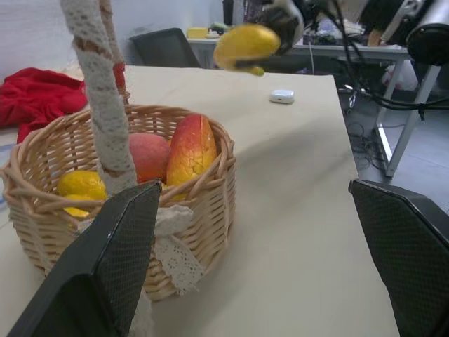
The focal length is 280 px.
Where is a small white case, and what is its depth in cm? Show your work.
Location: (281, 96)
Endpoints: (269, 97), (294, 97)
Span in pixels = 294 − 269 = 25 px
True span ≈ 5.4 cm
Depth = focal length × true span / span in pixels = 280 × 5.4 / 25 = 60.5 cm
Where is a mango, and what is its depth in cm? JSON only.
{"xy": [190, 150], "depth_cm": 26.0}
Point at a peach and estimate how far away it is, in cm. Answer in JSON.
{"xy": [149, 156], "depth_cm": 28.4}
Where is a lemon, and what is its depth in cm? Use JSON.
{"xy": [81, 186], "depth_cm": 26.6}
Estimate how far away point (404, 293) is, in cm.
7.1
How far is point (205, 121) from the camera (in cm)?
29.3
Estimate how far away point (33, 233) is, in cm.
19.1
